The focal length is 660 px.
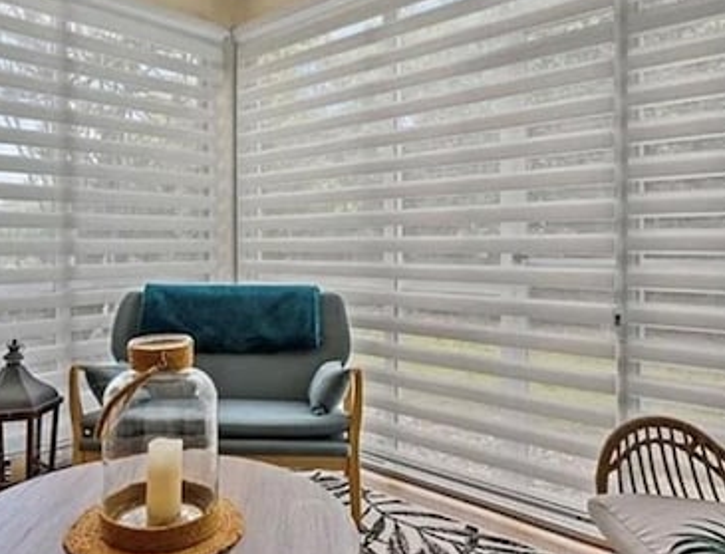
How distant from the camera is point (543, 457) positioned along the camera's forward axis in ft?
8.92

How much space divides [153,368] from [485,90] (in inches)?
75.5

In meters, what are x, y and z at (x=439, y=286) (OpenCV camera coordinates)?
(0.32, 0.04, 2.94)

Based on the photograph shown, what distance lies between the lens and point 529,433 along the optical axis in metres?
2.70

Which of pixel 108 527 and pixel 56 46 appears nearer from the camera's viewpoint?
pixel 108 527

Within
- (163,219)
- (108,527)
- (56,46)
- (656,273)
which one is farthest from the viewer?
(163,219)

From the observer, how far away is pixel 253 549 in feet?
4.18

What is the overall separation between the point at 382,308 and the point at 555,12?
1424mm

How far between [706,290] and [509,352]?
28.8 inches

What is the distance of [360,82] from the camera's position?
3174mm

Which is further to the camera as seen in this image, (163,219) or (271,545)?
(163,219)

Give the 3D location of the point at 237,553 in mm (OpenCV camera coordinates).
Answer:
(-240, 516, 1251)

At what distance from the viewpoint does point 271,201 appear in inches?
141

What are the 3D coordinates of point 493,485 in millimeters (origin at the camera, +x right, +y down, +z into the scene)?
(510, 837, 2844)

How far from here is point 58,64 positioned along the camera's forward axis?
9.35 ft

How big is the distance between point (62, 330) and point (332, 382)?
4.33 ft

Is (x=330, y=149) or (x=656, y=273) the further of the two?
(x=330, y=149)

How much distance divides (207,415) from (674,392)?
5.33 ft

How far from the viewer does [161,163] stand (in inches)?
132

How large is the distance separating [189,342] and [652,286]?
1.64 metres

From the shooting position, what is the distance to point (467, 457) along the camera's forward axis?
9.45ft

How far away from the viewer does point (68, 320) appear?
294cm

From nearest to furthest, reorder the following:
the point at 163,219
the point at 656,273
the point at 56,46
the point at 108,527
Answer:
the point at 108,527, the point at 656,273, the point at 56,46, the point at 163,219
